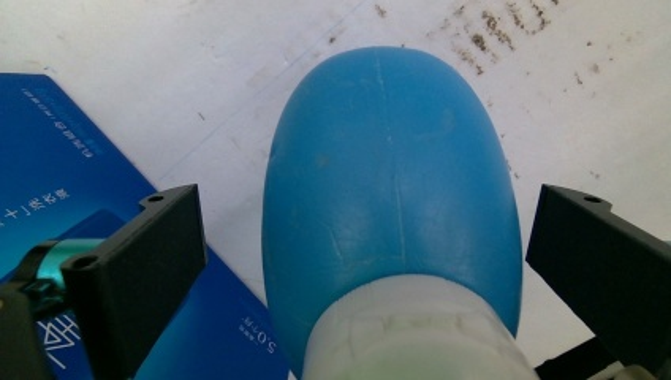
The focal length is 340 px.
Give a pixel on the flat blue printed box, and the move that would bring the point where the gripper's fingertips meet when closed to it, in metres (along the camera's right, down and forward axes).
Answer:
(54, 159), offset (-0.154, -0.022, 0.062)

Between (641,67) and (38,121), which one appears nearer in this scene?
(38,121)

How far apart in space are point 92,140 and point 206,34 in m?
0.095

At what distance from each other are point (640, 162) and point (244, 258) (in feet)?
0.905

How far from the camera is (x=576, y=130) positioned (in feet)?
0.715

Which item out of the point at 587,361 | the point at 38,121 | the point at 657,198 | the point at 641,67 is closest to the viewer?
the point at 38,121

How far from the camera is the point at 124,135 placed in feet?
0.725

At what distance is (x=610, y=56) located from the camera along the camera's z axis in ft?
0.671

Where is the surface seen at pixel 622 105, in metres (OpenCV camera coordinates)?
(0.181, -0.053, 0.213)

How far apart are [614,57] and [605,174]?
74 millimetres

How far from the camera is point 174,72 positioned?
20.9 cm

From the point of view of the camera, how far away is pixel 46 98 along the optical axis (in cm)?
19.6

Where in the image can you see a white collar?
(415, 331)

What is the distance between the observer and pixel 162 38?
0.204 meters

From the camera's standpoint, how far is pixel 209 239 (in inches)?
9.59

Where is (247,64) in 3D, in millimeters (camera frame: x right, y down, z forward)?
(-52, -76, 208)

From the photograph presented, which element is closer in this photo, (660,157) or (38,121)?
(38,121)

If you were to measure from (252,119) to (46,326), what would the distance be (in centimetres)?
14.3

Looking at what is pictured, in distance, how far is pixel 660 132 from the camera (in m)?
0.218
